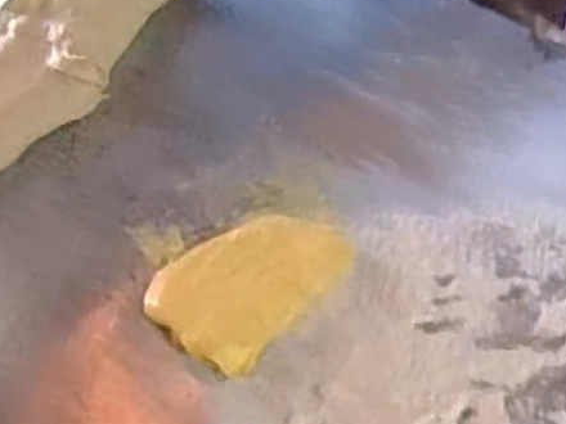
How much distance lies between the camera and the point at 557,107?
28.67 inches

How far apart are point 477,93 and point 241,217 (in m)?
0.22

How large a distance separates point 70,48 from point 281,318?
290 mm

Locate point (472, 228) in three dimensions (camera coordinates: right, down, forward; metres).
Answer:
(0.137, 0.012, 0.668)

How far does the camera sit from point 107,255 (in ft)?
2.14

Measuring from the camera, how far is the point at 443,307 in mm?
623

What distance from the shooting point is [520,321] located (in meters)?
0.62

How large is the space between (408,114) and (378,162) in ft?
0.18

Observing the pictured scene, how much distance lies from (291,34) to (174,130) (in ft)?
0.47

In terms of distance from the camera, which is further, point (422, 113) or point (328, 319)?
point (422, 113)

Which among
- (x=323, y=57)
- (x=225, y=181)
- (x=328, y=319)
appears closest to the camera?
(x=328, y=319)

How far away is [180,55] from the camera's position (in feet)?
2.54

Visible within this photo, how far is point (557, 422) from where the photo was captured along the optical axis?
571 mm

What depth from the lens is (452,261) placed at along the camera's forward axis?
2.128ft

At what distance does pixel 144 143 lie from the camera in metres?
0.71

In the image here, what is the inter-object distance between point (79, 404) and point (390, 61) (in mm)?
378

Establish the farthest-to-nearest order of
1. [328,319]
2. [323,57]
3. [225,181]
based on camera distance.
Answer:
1. [323,57]
2. [225,181]
3. [328,319]

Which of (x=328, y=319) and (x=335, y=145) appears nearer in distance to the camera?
(x=328, y=319)

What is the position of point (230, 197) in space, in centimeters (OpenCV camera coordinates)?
(-3.9, -1.1, 68.0)

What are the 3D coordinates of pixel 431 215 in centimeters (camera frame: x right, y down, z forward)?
(10.8, 0.3, 67.4)

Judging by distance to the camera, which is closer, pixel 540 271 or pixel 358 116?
pixel 540 271

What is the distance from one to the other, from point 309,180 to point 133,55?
203mm

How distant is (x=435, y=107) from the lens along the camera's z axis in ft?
2.41
